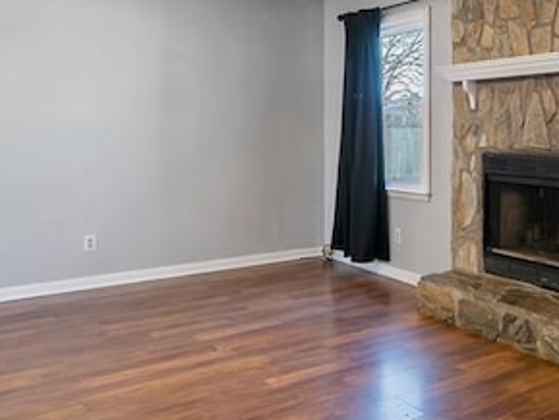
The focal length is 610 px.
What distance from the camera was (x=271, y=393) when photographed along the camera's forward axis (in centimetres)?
295

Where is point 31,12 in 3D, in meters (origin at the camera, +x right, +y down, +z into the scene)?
(-1.76, -1.46, 4.74)

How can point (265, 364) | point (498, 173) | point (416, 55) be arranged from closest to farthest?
point (265, 364), point (498, 173), point (416, 55)

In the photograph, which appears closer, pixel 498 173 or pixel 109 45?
pixel 498 173

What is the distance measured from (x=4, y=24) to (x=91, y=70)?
636 millimetres

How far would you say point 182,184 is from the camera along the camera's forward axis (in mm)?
5385

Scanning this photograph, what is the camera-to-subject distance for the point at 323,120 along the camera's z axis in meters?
5.91

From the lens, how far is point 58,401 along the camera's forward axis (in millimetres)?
3062

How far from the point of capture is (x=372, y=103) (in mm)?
5034

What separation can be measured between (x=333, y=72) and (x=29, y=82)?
8.25 feet

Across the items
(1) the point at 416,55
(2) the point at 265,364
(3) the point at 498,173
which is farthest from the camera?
(1) the point at 416,55

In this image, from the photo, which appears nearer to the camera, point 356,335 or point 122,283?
point 356,335

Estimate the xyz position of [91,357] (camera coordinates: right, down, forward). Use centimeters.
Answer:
(-97, 77, 362)

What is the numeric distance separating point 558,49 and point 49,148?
3.71 metres

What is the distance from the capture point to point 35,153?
4871 millimetres

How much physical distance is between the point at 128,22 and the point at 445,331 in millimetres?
3425

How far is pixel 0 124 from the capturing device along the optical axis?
4745 mm

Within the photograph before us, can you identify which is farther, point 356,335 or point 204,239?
point 204,239

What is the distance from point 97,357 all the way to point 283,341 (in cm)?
99

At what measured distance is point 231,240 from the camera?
18.4 feet

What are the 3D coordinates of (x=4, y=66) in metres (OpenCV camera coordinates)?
(-1.91, -1.05, 4.71)

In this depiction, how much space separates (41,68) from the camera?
4812mm

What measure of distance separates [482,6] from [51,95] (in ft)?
10.6
